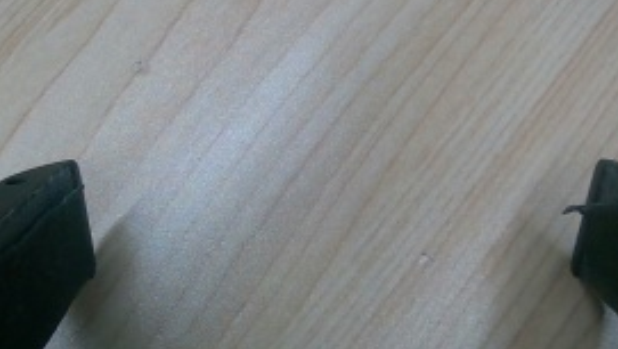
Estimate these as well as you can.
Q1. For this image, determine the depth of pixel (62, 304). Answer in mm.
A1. 74 millimeters from the camera.

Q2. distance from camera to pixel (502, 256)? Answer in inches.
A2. That's 4 inches.

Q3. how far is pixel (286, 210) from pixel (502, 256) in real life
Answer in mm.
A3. Estimated: 43 millimeters.

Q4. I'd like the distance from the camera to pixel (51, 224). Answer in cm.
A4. Somewhere near 7 centimeters.

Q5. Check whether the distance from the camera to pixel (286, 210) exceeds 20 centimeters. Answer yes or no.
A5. no

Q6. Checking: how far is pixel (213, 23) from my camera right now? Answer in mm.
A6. Pixel (213, 23) sits about 119 millimeters away.

